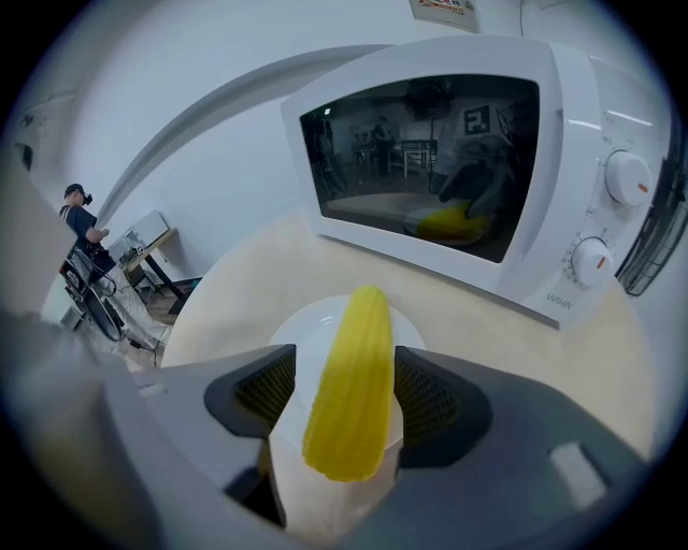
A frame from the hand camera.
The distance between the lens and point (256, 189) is 37.5 inches.
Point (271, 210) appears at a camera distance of 40.7 inches.
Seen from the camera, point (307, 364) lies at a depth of 5.5 inches.
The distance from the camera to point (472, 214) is 5.0 inches.
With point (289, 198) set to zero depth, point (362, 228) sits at -29.1 inches.
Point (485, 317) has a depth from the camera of 5.7 inches.
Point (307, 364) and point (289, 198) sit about 41.5 inches from each other.
